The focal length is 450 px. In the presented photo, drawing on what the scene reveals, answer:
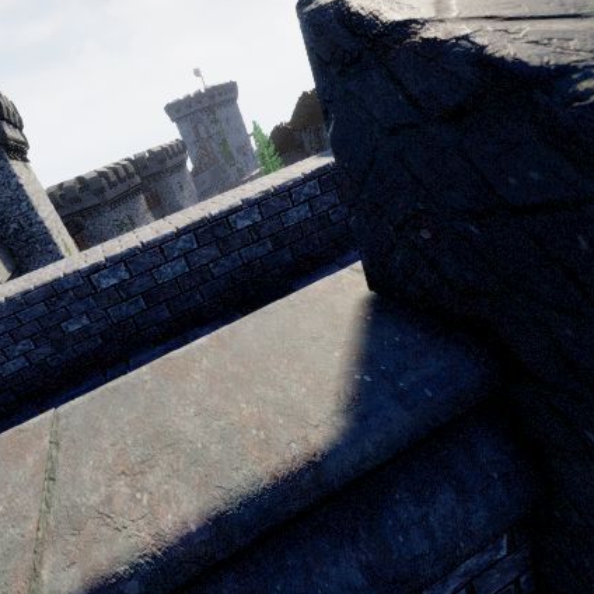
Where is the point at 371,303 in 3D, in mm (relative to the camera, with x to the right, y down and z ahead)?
(275, 32, 1667)

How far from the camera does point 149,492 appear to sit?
3.59 ft

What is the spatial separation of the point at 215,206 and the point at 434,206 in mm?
4055

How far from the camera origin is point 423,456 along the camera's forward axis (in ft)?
4.06

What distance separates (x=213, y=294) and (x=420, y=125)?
4.06 meters

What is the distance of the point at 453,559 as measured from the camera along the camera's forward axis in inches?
45.7

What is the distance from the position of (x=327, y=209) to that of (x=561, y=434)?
4396 mm

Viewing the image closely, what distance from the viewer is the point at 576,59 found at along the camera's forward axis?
825 millimetres

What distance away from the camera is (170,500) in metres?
1.04

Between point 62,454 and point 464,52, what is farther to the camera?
point 62,454

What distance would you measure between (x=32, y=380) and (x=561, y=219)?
4.86 metres

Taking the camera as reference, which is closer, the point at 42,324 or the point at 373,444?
the point at 373,444

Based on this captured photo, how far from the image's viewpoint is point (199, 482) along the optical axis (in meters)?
1.07

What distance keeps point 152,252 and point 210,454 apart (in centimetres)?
377

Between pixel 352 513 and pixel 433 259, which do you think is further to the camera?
pixel 433 259

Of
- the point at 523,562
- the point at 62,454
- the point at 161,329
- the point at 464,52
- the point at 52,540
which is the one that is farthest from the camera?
the point at 161,329

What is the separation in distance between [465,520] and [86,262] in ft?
14.1

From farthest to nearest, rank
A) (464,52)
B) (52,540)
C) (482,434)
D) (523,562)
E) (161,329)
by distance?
(161,329) → (523,562) → (482,434) → (52,540) → (464,52)

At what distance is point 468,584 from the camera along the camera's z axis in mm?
1387

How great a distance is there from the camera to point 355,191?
155cm

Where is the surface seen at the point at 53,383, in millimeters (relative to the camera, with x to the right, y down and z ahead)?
(-2515, 908, 4503)

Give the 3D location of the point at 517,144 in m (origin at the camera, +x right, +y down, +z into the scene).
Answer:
(0.43, -0.29, 0.92)

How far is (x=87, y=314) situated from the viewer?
449cm
